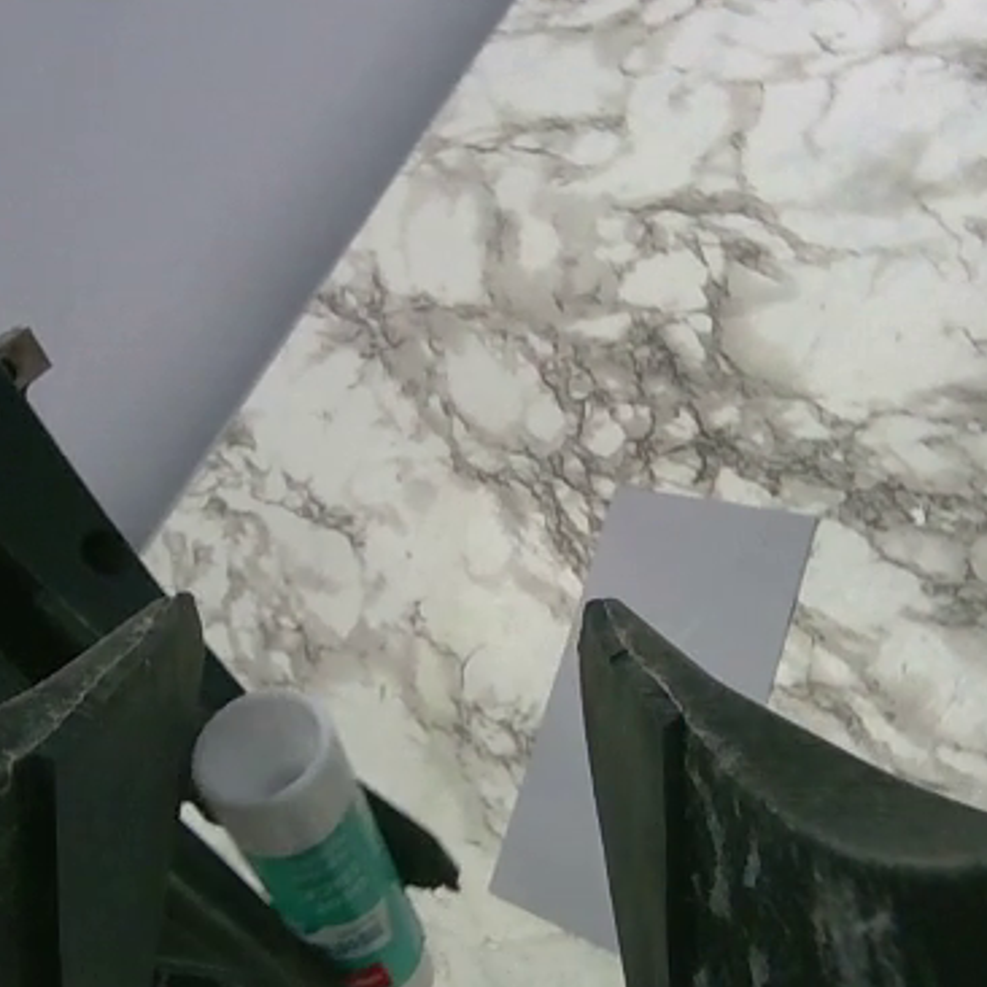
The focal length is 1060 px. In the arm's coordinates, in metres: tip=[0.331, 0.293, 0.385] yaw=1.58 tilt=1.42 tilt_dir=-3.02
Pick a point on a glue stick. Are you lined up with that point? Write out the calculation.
Glue stick: at (273, 775)
Going straight down, the gripper lands at: (942, 909)
Error right in the picture ~ -0.014 m
Error up in the picture ~ -0.021 m (measured in the arm's xy plane; from this camera angle, the point appears above the landing spot)
Picture right, in the arm's axes = (cos(yaw), sin(yaw)) = (cos(1.58), sin(1.58)) = (-0.009, 1.000)
Picture up, in the arm's axes = (-sin(yaw), cos(yaw)) = (-1.000, -0.009)
Move = error right * picture right + error up * picture up = -0.014 * (-0.009, 1.000) + (-0.021) * (-1.000, -0.009) = (0.021, -0.014) m
Target = tip + move = (0.331, 0.293) + (0.021, -0.014) = (0.352, 0.279) m
Length of the move = sqrt(0.021**2 + (-0.014)**2) = 0.025 m
Lined up (within 0.02 m)? 0.025 >= 0.02, so no
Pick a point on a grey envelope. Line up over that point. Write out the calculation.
Grey envelope: at (710, 570)
Going straight down, the gripper lands at: (942, 909)
Error right in the picture ~ -0.070 m
Error up in the picture ~ 0.164 m
Picture right, in the arm's axes = (cos(yaw), sin(yaw)) = (cos(1.58), sin(1.58)) = (-0.009, 1.000)
Picture up, in the arm's axes = (-sin(yaw), cos(yaw)) = (-1.000, -0.009)
Move = error right * picture right + error up * picture up = -0.070 * (-0.009, 1.000) + 0.164 * (-1.000, -0.009) = (-0.163, -0.071) m
Target = tip + move = (0.331, 0.293) + (-0.163, -0.071) = (0.168, 0.222) m
Length of the move = sqrt((-0.163)**2 + (-0.071)**2) = 0.178 m
Already lined up (within 0.02 m)? 0.178 >= 0.02, so no
